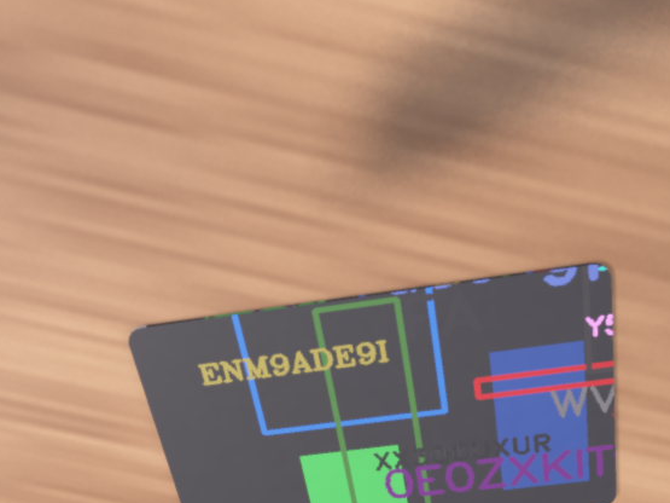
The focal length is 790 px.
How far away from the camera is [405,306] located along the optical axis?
0.139 m

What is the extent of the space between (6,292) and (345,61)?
0.240 ft

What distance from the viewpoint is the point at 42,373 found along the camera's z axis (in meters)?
0.147

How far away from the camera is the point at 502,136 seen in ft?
0.415

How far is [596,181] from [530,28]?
2.8 cm

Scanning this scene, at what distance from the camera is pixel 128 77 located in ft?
0.405

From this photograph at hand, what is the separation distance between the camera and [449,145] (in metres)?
0.127

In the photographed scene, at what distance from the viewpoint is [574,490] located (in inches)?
6.10

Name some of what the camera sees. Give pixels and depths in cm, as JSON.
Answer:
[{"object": "card", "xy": [389, 408], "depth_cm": 14.8}]

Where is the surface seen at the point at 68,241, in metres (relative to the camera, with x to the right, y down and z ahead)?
(-0.046, -0.002, 0.135)

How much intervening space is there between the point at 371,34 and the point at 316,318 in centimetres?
5.0

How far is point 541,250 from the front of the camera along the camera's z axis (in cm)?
13.5

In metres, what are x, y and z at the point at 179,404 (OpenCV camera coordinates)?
(-0.030, 0.029, 0.148)

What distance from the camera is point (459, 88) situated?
0.405 ft
